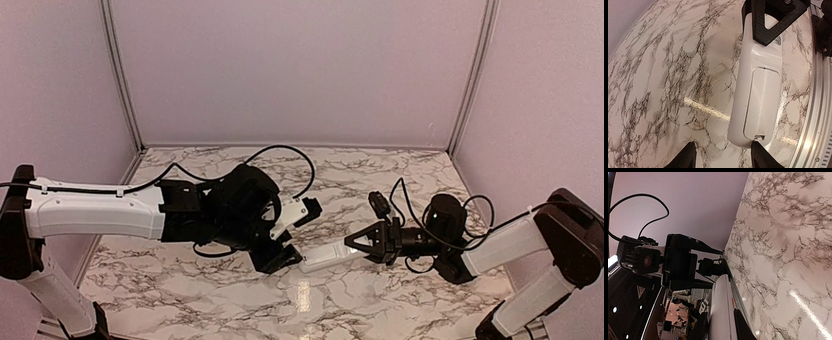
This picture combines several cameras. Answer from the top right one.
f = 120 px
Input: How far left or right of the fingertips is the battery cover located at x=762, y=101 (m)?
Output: right by 0.03 m
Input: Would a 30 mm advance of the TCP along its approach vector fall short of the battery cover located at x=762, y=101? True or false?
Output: false
